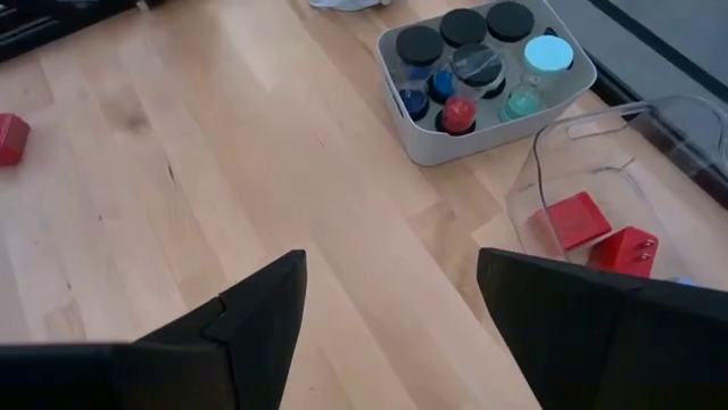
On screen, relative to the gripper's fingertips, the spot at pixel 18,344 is lower.
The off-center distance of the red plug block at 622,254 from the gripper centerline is 0.212 metres right.
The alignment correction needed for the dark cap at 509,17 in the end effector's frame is 0.133 metres right and 0.101 metres up.
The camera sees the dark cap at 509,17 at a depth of 0.363 metres.
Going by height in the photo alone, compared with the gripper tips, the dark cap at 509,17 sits higher.
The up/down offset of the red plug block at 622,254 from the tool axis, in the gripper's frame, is 0.095 metres down.
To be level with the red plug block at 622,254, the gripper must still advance 0.185 metres.
